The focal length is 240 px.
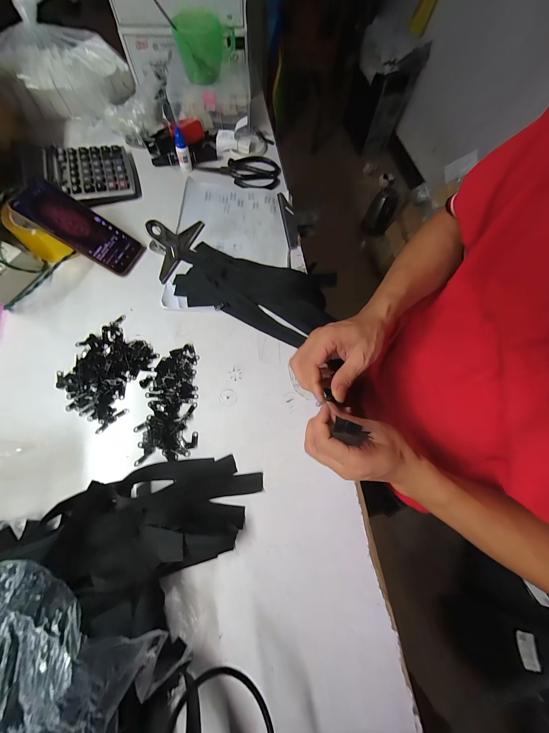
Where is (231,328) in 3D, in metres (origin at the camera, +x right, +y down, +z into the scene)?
(-0.071, -0.063, 0.399)

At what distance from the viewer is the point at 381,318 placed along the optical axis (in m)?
0.300

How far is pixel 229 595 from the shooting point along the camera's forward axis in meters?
0.284

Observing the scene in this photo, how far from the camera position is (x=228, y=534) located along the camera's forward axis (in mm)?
277

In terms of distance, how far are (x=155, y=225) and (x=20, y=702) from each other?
53.6cm

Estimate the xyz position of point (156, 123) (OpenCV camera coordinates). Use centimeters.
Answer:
(-28.0, -57.4, 56.5)

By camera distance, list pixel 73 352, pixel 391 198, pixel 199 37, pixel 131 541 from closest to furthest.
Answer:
pixel 131 541 → pixel 73 352 → pixel 199 37 → pixel 391 198

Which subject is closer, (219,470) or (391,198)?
(219,470)

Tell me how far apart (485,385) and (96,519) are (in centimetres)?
47.1

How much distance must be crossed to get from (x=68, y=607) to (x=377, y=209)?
1.843 m

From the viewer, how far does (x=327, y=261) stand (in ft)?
6.440

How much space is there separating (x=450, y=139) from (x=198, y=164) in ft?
5.648

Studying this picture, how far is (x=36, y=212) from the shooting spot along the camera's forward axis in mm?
360

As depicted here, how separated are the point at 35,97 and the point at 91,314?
53.6cm

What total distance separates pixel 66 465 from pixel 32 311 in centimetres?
26.0

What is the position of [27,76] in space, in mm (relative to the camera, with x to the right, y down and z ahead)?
(-496, -582, 475)

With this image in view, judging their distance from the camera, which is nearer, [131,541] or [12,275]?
[131,541]

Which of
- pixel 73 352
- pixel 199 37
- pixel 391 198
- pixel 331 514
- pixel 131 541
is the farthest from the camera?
pixel 391 198

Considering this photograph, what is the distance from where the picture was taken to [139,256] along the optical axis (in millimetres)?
431

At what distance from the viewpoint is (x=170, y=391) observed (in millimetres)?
355

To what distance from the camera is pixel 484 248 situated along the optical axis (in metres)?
0.280

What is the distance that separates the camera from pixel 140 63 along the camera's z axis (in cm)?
54.4

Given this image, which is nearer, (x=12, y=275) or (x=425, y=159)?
(x=12, y=275)
